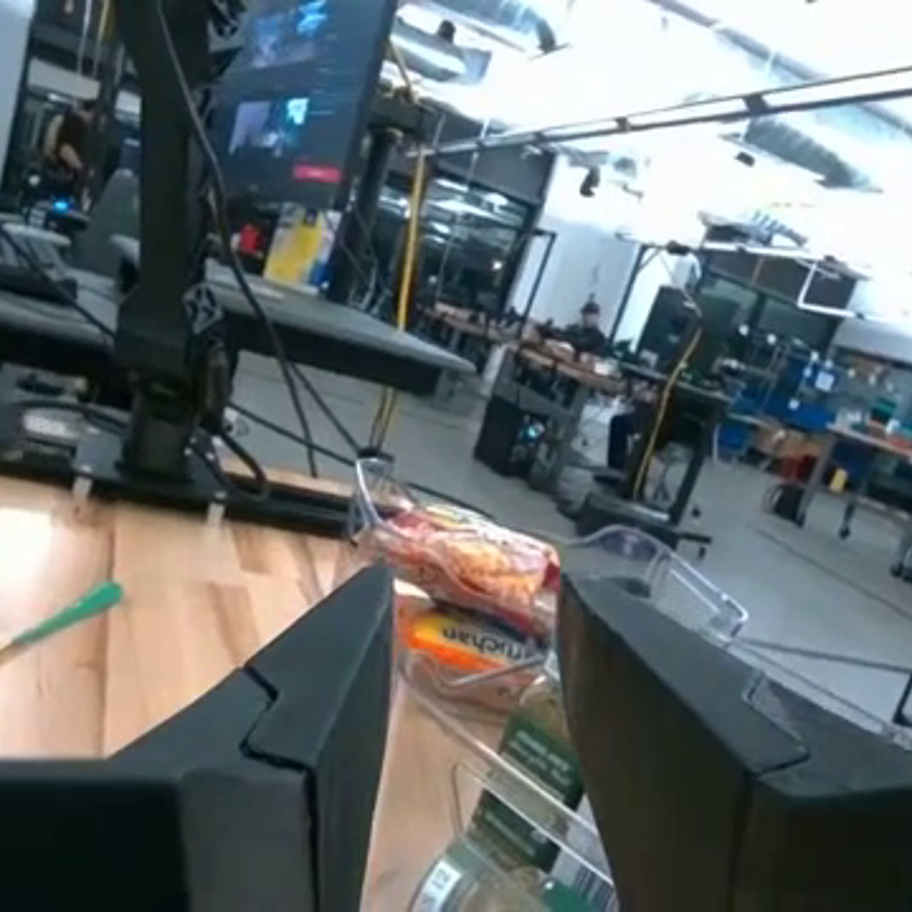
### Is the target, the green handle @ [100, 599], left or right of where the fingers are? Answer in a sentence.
The side of the gripper that the green handle @ [100, 599] is on is the left.

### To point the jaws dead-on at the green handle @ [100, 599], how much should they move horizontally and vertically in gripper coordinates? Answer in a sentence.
To line the gripper up with the green handle @ [100, 599] in its own frame, it should move 0.186 m to the left and 0.182 m down.

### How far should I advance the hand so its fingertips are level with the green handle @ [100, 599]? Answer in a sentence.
The forward distance from the fingertips along the tool axis to the green handle @ [100, 599] is 0.309 m.

